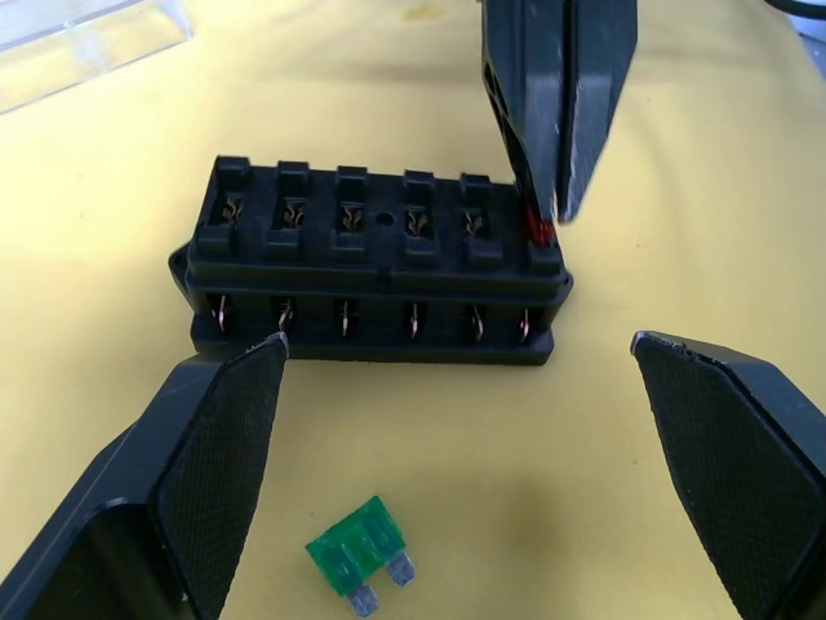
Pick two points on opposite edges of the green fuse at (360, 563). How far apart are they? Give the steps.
Physical span: about 1.7 cm
Edges: (330, 585), (400, 534)
Span in the image = sqrt((400 - 330)^2 + (585 - 534)^2) = 87 px
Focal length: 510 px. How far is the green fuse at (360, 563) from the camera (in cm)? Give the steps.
Distance = focal length * physical span / span in the image = 510 * 1.7 / 87 = 10.0 cm
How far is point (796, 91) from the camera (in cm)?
20.1
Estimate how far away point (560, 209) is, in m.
0.117
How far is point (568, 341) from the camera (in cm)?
14.1
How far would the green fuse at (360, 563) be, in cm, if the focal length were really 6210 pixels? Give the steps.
Distance = focal length * physical span / span in the image = 6210 * 1.7 / 87 = 121.3 cm
